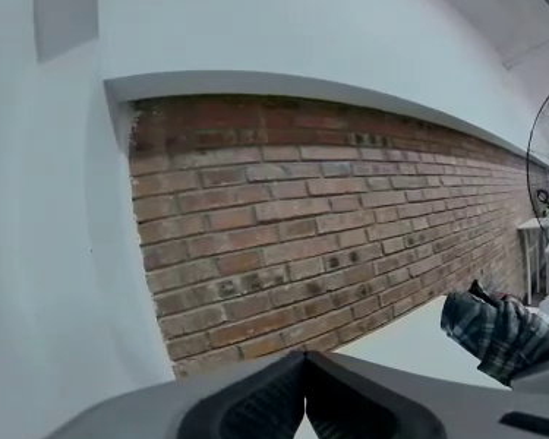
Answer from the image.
<question>From this vantage point, how far off is the umbrella near [501, 328]? Round it. Use a full sentence.</question>
<answer>The z-distance from the camera to the umbrella near [501, 328] is 12 cm.</answer>
<question>How far into the scene is the spot at pixel [384, 230], counting from the camera? Round it. Use a full sentence.</question>
<answer>From the look of it, the spot at pixel [384, 230] is 73 cm from the camera.</answer>
<question>Camera-to-spot at pixel [393, 303] range? Round it. Use a full sentence.</question>
<answer>Along the camera's viewing axis, the spot at pixel [393, 303] is 69 cm out.</answer>
